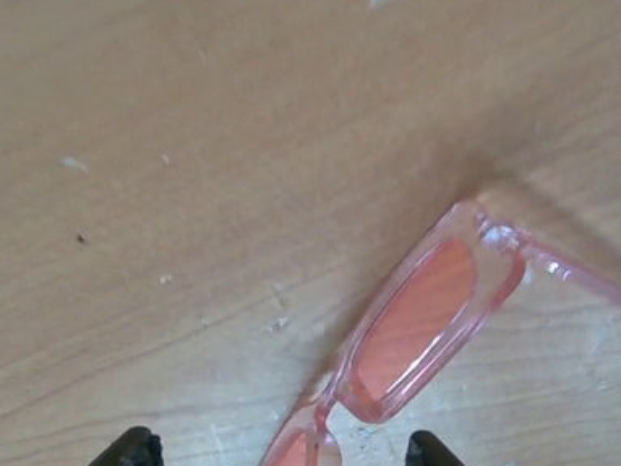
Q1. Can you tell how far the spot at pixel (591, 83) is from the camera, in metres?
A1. approximately 0.171m

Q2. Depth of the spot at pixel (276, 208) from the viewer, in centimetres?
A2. approximately 19.1cm

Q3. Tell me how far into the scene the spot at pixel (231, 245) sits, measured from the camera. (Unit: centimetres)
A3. approximately 19.7cm

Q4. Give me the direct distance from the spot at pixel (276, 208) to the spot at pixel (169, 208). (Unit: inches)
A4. approximately 1.3in

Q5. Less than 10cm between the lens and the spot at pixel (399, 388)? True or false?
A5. false

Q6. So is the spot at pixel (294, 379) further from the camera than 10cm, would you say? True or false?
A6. true

